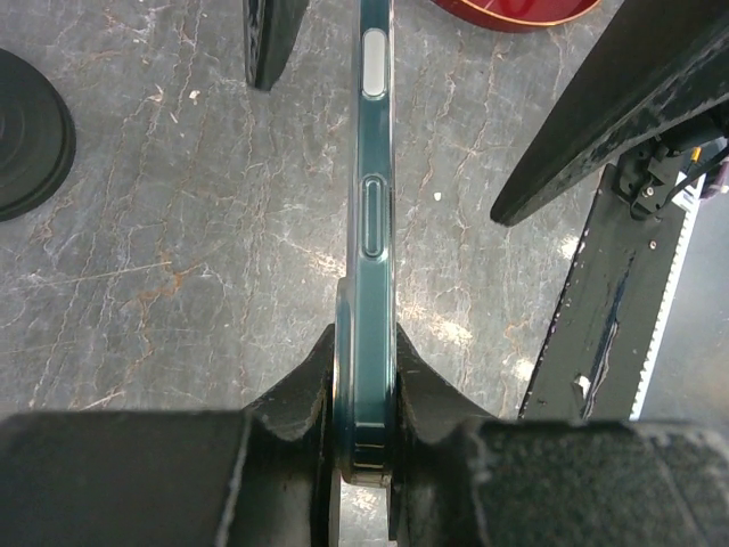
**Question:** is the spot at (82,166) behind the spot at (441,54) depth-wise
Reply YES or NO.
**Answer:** NO.

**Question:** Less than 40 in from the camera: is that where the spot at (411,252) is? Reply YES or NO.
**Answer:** YES.

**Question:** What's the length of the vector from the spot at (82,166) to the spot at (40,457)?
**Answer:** 13 in.

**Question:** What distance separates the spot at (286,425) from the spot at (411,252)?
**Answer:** 12 in.

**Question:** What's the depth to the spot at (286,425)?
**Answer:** 3 in.

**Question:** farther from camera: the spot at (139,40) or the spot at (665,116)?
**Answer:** The spot at (139,40).

